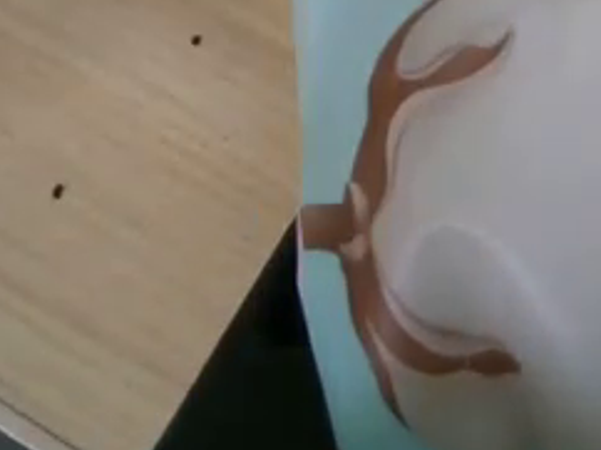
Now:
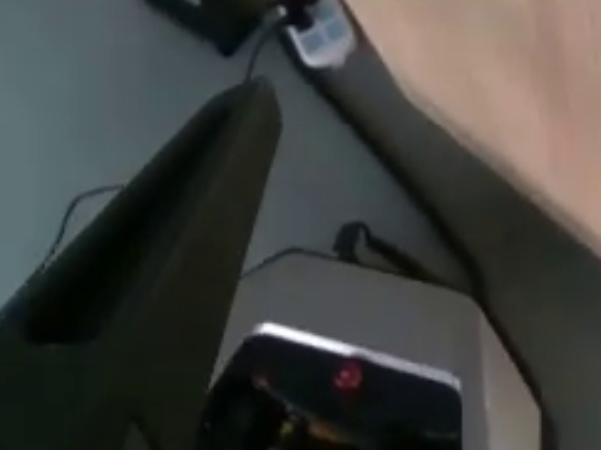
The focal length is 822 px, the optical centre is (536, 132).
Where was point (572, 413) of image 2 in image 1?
out of view
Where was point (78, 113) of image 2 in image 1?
out of view
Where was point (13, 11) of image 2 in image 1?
out of view
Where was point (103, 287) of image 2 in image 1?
on the gripper
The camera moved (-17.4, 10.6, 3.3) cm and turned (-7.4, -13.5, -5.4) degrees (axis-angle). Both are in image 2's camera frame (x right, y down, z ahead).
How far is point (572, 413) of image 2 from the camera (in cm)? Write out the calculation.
Match in image 1: out of view, so can't triangulate
Depth ≈ 104.3 cm
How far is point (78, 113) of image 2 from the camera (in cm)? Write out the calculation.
Match in image 1: out of view, so can't triangulate
Depth ≈ 124.5 cm
